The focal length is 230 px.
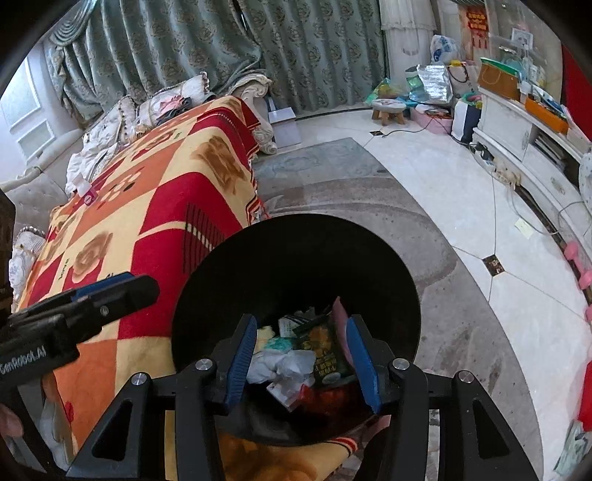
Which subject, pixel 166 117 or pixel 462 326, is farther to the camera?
pixel 166 117

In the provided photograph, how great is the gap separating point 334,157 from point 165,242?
43.95 inches

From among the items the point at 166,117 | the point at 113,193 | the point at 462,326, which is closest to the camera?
the point at 113,193

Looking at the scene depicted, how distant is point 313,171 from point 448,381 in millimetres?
1135

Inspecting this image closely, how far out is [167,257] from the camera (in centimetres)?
21.1

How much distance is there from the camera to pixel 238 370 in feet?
0.265

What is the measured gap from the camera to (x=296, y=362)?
24.4 centimetres

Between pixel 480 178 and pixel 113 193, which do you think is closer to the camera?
pixel 113 193

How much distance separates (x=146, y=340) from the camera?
0.508 ft

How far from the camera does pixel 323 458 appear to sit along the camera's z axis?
0.198 metres

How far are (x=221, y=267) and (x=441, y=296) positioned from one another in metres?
0.642

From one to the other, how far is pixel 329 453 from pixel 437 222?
84.1 cm

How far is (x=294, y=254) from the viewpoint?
245mm

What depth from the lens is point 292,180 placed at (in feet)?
3.494

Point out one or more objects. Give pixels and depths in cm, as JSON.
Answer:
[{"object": "black bin", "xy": [296, 259], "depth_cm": 25.1}, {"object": "green biscuit wrapper", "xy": [326, 352], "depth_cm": 26.1}]

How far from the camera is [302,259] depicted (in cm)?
25.0

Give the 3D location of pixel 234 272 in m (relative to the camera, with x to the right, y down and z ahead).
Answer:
(-0.067, 0.009, 0.236)

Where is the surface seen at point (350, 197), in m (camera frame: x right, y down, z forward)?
(0.222, -0.280, 0.915)
